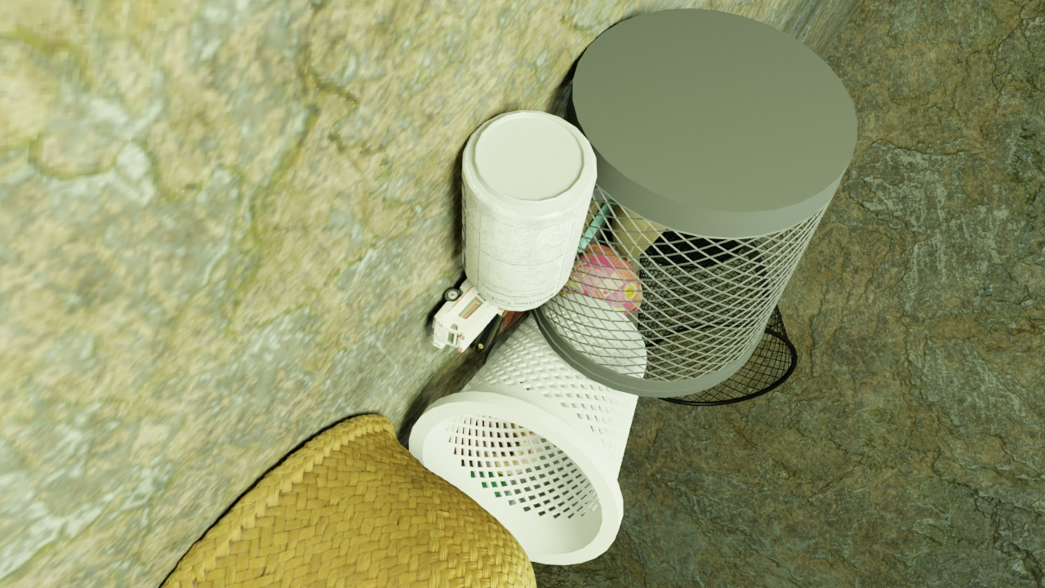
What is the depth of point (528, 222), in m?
0.444
